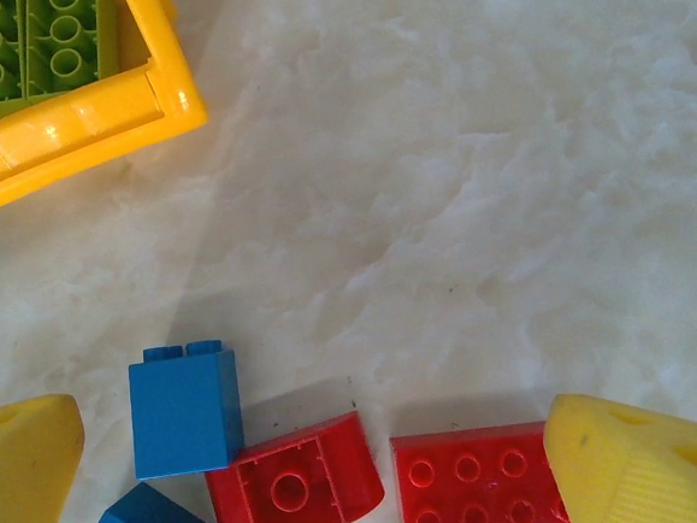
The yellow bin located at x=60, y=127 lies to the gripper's left.
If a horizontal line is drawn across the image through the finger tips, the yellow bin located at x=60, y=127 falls above it.
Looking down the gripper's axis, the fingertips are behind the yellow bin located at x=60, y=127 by 11 cm.
